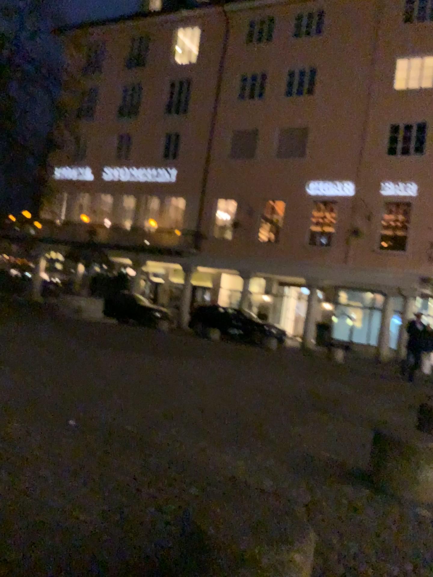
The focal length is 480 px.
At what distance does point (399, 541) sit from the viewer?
258cm

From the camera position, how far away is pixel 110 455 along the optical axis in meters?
3.14

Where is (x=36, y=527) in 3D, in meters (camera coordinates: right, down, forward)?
(-0.81, 1.11, 2.18)

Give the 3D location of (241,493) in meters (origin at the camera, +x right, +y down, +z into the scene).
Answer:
(0.10, 0.85, 1.93)

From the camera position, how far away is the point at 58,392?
4.51 meters

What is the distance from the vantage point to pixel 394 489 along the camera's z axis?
332cm

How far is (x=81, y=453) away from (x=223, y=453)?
1.03 m

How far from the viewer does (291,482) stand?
3178 millimetres

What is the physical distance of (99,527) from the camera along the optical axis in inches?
88.4

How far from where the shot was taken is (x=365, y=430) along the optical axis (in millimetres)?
4918

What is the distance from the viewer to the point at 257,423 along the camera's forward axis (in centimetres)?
454

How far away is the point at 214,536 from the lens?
5.30 feet

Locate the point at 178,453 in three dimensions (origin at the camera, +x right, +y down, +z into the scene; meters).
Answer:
(-0.26, 1.20, 3.39)

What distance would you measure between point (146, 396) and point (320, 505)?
7.85ft
